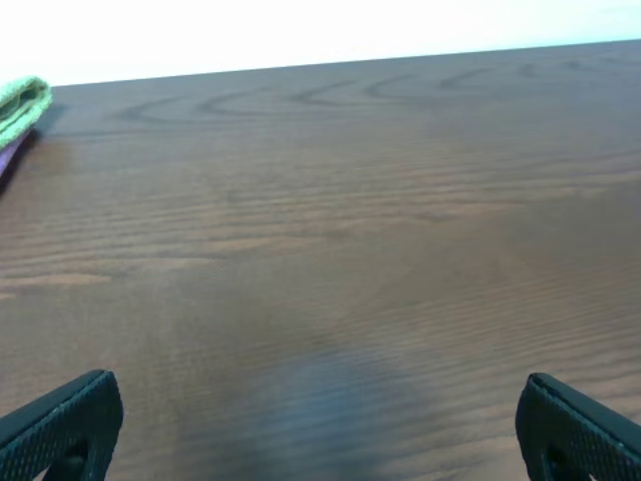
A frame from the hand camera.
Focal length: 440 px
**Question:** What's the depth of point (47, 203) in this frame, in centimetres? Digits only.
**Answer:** 36.2

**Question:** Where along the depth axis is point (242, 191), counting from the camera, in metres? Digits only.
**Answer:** 0.383

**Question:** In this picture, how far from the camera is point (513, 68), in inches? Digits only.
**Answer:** 24.5

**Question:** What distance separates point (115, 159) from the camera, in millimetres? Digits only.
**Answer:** 414

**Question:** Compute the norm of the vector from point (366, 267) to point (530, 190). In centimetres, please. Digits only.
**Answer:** 19.2

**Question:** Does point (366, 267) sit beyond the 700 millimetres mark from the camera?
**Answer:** Nope.

